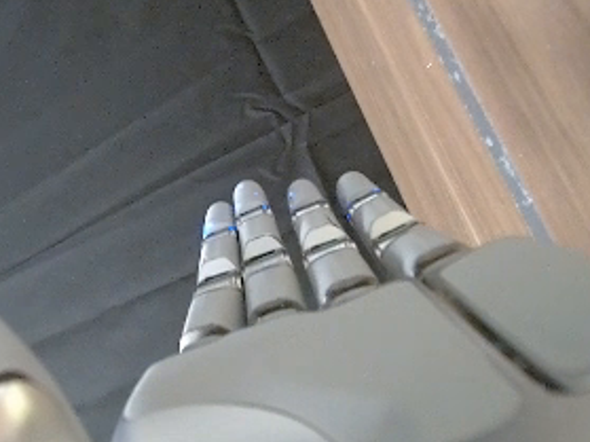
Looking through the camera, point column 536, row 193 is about 10 inches away.
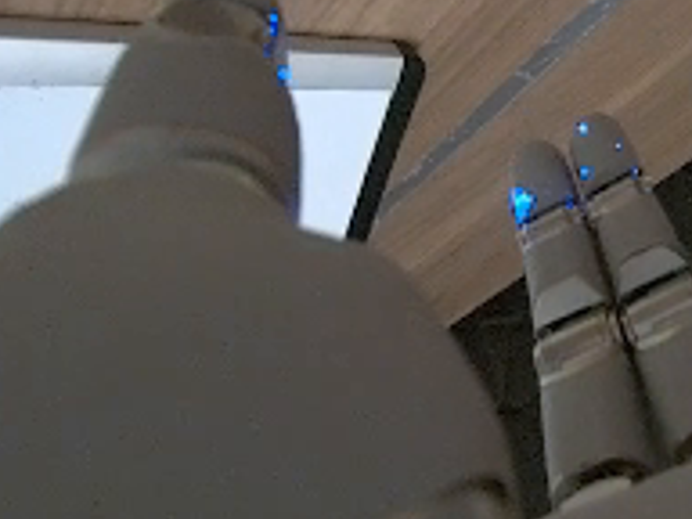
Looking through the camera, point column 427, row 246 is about 23 inches away.
